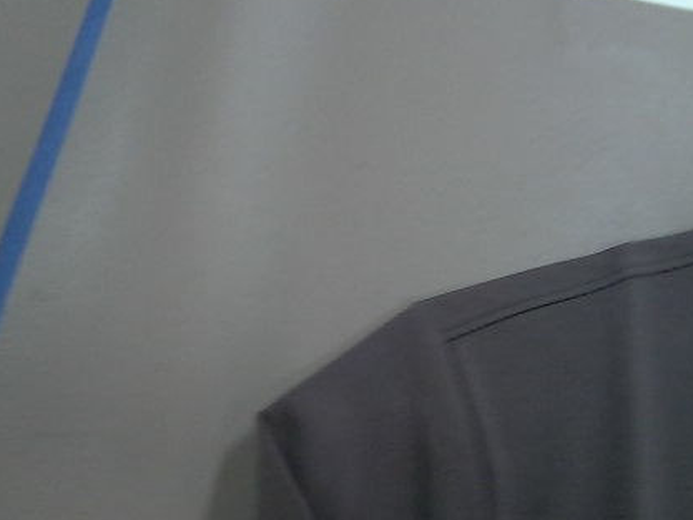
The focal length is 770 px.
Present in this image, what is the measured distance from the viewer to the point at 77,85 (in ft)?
1.032

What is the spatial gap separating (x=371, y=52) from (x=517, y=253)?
110mm

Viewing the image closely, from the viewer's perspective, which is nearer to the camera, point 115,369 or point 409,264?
point 115,369

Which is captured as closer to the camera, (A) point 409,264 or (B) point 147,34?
(A) point 409,264

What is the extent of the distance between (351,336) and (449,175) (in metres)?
0.082

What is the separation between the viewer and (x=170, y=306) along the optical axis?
273 millimetres

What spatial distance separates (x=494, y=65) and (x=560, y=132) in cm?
4.2

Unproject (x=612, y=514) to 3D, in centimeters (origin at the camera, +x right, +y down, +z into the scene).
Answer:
(8.9, 8.5, 25.4)

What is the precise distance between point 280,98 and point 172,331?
11.1cm

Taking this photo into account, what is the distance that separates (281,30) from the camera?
1.115ft

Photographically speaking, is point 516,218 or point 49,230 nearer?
point 49,230

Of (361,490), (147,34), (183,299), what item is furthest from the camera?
(147,34)

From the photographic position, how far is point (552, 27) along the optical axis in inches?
14.08

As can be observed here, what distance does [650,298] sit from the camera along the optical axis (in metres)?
0.295

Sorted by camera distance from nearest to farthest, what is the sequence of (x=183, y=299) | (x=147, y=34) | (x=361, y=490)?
(x=361, y=490)
(x=183, y=299)
(x=147, y=34)

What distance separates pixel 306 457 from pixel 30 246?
0.125 meters

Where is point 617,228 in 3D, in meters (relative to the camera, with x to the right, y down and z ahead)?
(0.107, -0.012, 0.309)

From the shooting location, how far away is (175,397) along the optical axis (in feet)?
0.845

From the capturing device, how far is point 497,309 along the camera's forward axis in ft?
0.939

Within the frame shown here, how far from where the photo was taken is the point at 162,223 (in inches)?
11.37

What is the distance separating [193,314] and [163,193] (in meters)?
0.052

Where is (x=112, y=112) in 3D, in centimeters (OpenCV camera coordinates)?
(-9.3, -5.8, 31.0)

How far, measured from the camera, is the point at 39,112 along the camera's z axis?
0.306 meters
